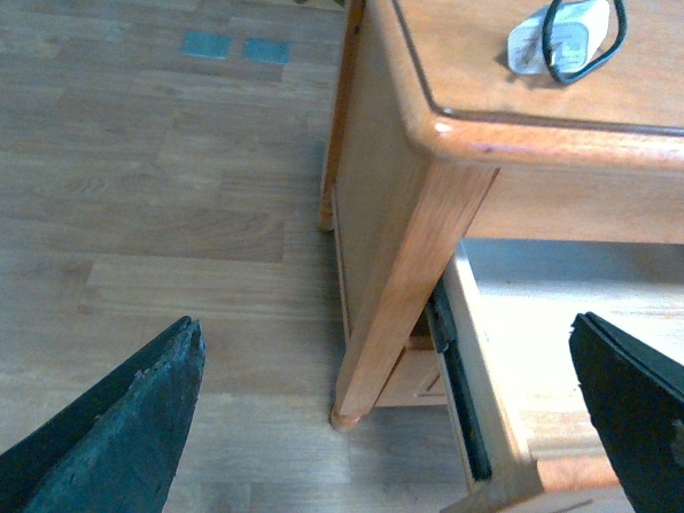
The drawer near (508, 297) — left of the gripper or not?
No
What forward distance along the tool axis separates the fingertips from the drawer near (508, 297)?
About 248 mm.
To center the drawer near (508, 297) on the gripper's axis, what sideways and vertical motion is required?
140 mm right and 177 mm down.
